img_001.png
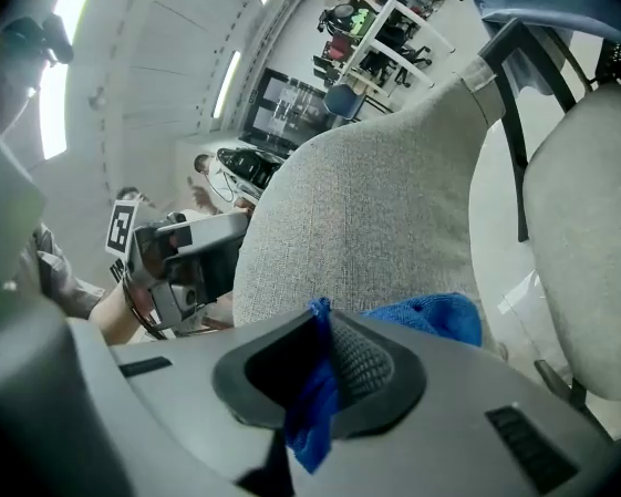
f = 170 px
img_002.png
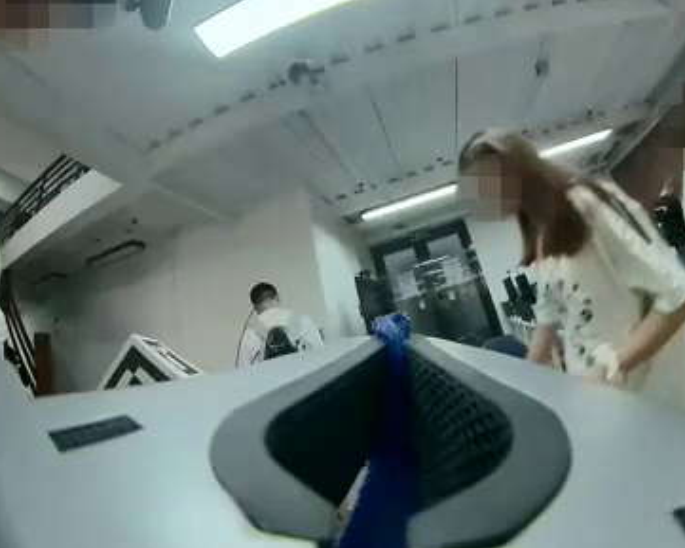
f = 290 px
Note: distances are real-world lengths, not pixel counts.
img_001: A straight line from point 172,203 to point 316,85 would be 4.29 m long.
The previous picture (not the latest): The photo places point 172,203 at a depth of 2.74 m.
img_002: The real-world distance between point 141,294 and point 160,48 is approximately 3.37 m.
